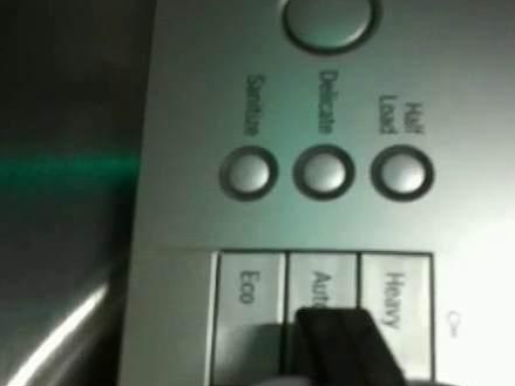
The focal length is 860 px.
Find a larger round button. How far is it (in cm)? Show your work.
Position in the image: (326, 9)
Endpoints: (284, 14), (374, 14)
Apparent span = 374 - 284 = 90 px
Actual span: about 2.1 cm
Distance from the camera = focal length * actual span / apparent span = 860 * 2.1 / 90 = 20.1 cm
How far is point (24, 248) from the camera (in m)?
0.21
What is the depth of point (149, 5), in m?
0.22
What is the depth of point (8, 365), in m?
0.20
